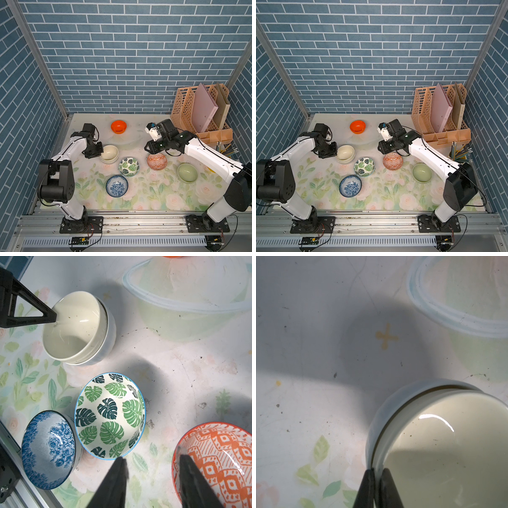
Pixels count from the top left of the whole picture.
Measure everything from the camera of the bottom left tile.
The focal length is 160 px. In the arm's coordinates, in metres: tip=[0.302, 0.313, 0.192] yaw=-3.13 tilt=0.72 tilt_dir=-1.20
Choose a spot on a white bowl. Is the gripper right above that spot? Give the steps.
White bowl: pixel (111, 330)
Where the gripper would land: (181, 425)
Gap right in the image ≈ -0.103 m
Gap up in the image ≈ 0.144 m
Image right, in the arm's axes = (cos(yaw), sin(yaw)) = (cos(-3.13), sin(-3.13)) = (-1.000, -0.012)
Image up, in the arm's axes = (-sin(yaw), cos(yaw)) = (0.012, -1.000)
Move = gap right · image right + gap up · image up = -0.103 · (-1.000, -0.012) + 0.144 · (0.012, -1.000) = (0.105, -0.143) m
Goal = tip + move = (0.302, 0.313) + (0.105, -0.143) = (0.407, 0.170) m
Length of the move = √(0.105² + (-0.143)²) = 0.177 m
Lined up (within 0.02 m)? 0.177 ≥ 0.02, so no
